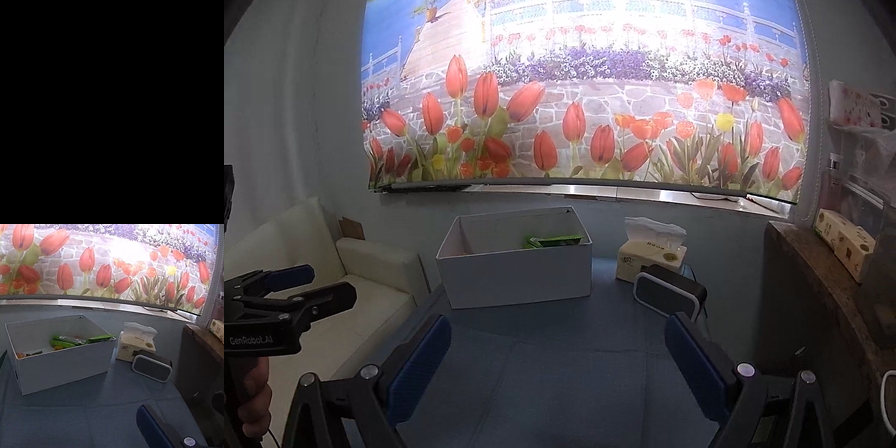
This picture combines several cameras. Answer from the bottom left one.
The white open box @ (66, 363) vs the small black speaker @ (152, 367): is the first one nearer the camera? Yes
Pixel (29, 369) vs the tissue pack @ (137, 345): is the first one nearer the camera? Yes
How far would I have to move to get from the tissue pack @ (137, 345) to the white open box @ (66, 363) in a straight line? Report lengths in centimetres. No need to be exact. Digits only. 28
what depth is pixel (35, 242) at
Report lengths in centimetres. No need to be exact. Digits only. 48
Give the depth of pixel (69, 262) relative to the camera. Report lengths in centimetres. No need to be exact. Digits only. 56
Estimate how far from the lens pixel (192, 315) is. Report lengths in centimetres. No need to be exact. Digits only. 92
